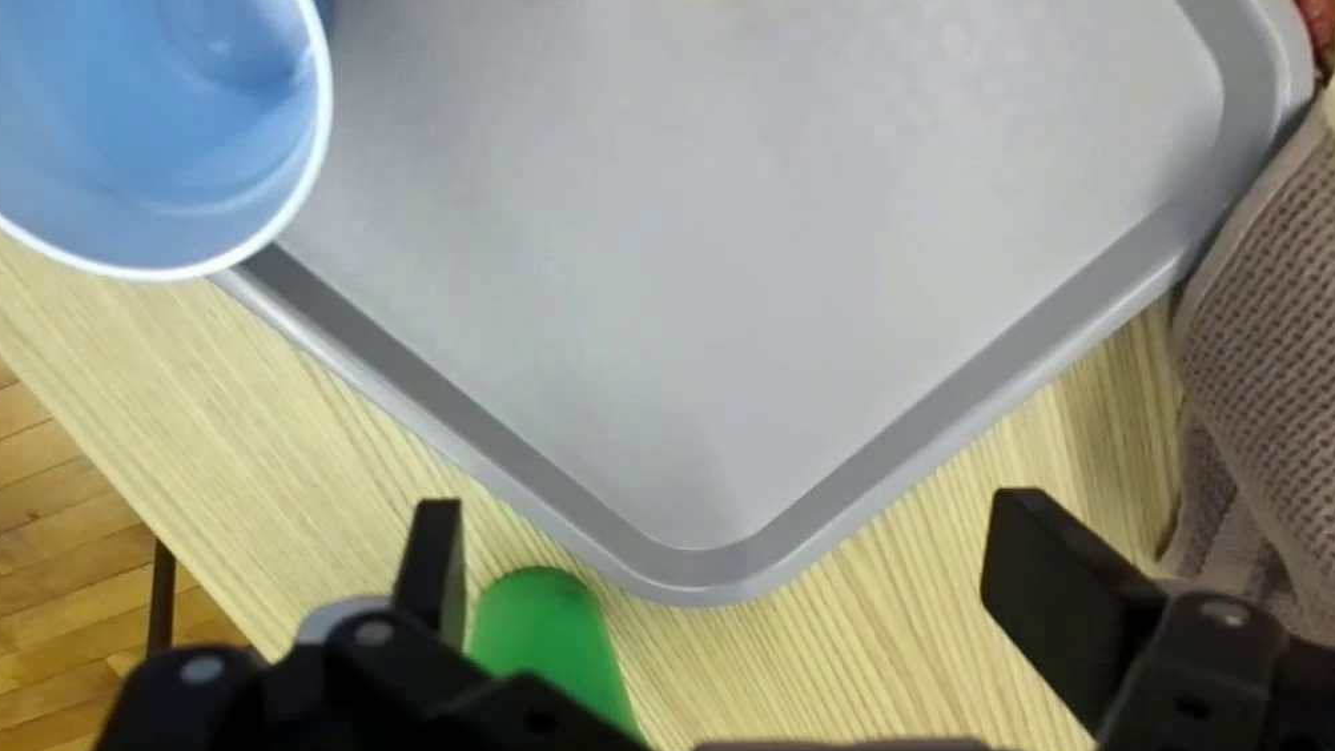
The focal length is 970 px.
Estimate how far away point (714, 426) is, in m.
0.391
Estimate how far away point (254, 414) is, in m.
0.384
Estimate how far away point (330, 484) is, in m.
0.401
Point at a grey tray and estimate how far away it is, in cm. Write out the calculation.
Position in the image: (748, 261)
Opposite edges: (213, 280), (1181, 280)
Size in the image = 1181 - 213 = 968 px
Real size ≈ 34.5 cm
Distance = focal length · real size / size in the image = 970 · 34.5 / 968 = 34.6 cm
